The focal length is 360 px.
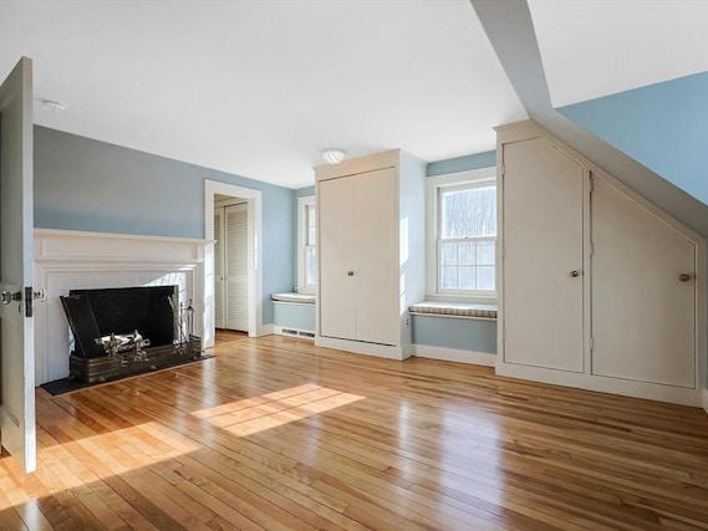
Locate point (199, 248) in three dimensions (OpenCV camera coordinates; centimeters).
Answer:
(-193, -22, 467)

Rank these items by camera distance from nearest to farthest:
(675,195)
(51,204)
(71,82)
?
(675,195), (71,82), (51,204)

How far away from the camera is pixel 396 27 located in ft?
6.55

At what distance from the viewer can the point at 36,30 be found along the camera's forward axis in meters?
2.09

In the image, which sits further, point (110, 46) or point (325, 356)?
point (325, 356)

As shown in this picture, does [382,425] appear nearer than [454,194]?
Yes

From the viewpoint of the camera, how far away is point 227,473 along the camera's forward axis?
73.6 inches

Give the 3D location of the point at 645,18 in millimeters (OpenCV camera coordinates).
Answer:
(1282, -1089, 1553)

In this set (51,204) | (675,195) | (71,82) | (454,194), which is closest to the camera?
(675,195)

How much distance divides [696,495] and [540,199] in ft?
7.63

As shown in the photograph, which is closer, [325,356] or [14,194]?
[14,194]

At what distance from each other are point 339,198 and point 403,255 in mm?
1151

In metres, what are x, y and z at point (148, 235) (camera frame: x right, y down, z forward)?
(-2.30, -0.34, 4.20)

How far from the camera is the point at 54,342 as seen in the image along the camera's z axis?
3515 mm

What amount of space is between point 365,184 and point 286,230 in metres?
2.10

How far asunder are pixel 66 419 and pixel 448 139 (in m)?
3.96

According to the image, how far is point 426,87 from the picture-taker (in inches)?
104

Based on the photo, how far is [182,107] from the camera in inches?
120

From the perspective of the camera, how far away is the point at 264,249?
5.63 meters

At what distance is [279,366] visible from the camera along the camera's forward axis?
12.9 ft

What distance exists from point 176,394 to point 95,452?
952mm

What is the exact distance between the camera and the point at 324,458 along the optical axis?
1991 millimetres

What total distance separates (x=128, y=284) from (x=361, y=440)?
10.5 ft
